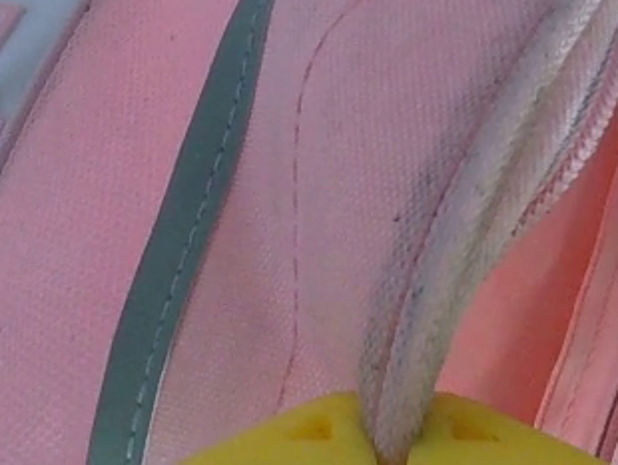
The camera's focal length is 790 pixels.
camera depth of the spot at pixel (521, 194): 9.0cm
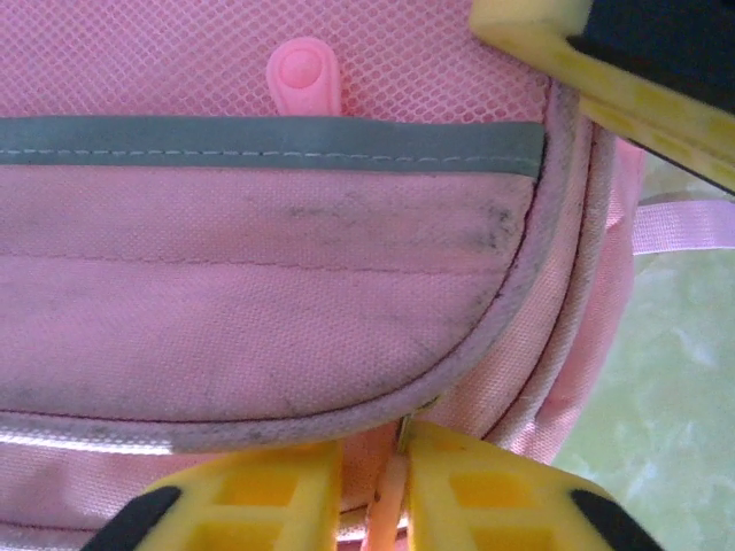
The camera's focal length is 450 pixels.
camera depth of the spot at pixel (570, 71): 6.3cm
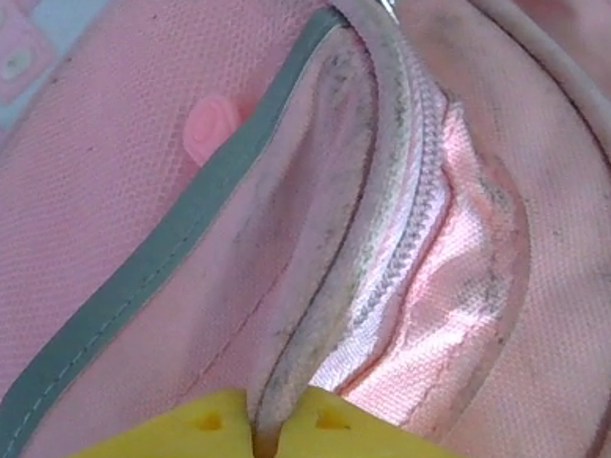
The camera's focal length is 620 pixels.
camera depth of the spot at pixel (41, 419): 14.5cm
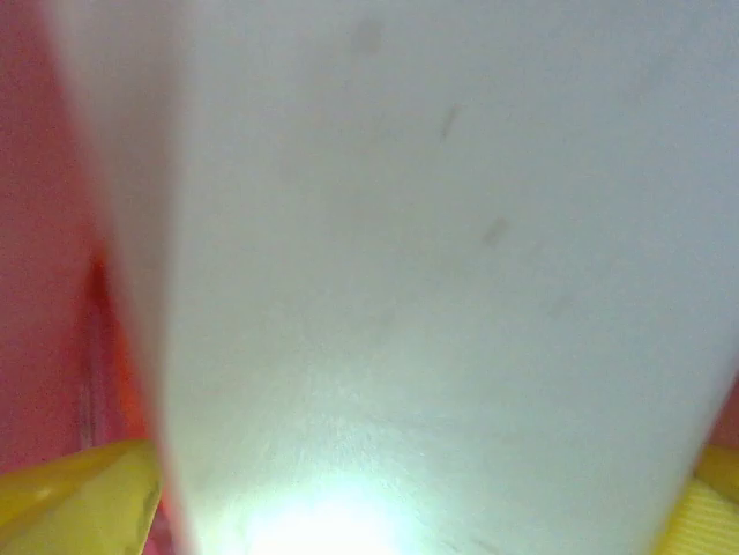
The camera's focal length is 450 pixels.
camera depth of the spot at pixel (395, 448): 11.8cm
